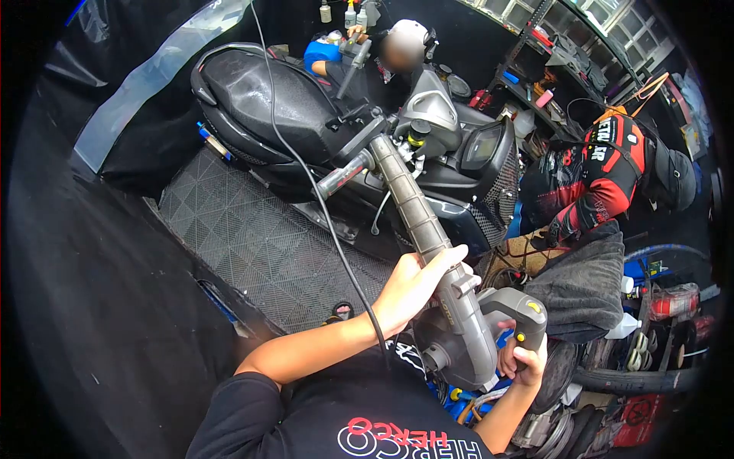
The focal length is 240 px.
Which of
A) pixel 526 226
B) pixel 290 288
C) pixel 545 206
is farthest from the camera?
pixel 290 288

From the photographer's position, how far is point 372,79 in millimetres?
1269

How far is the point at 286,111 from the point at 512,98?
1.47 meters

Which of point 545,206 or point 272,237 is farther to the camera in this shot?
point 272,237

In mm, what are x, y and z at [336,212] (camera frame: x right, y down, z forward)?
(-170, -74, 1259)

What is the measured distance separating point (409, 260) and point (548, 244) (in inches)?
35.85

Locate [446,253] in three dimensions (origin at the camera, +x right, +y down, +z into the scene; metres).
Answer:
(0.084, 0.030, 0.245)

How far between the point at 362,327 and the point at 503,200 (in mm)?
474

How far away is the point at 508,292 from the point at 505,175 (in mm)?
314

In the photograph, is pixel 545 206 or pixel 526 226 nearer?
pixel 545 206

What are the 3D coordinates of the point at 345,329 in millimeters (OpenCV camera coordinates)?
(-27, 122, 258)

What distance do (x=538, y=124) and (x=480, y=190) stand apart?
1.59 metres

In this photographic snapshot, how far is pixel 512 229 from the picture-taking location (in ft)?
3.22

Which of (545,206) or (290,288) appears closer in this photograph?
(545,206)

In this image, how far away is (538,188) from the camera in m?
0.77

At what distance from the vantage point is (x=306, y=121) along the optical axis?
828 millimetres

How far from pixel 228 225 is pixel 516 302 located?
63.99 inches

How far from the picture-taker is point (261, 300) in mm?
1296

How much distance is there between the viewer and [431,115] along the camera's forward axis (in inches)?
19.75

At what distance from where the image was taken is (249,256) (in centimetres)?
137.0

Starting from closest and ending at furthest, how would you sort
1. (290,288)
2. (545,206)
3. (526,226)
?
1. (545,206)
2. (526,226)
3. (290,288)

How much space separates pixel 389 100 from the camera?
120.0cm

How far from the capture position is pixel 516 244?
1645 mm
